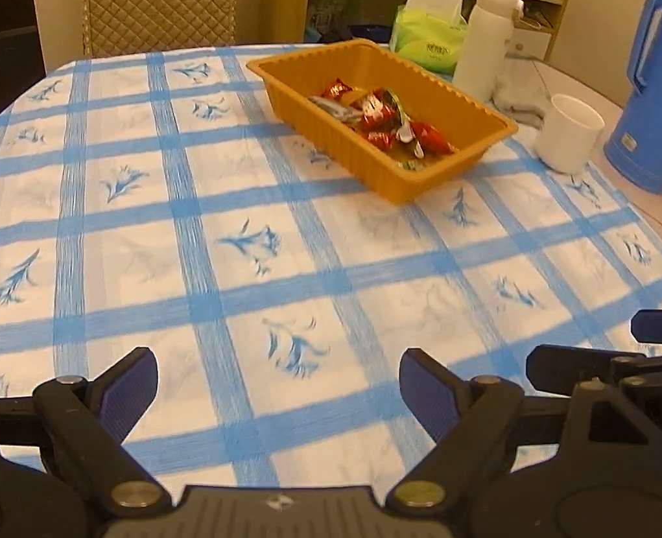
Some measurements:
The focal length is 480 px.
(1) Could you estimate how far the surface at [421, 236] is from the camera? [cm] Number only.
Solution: 48.4
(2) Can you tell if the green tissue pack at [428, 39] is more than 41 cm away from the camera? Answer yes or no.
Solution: Yes.
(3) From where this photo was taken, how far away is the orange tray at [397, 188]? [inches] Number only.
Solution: 18.9
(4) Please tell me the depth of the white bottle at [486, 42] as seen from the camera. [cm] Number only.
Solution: 64.4
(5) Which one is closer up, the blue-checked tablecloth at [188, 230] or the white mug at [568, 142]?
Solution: blue-checked tablecloth
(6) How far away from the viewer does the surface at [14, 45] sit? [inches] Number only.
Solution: 89.4
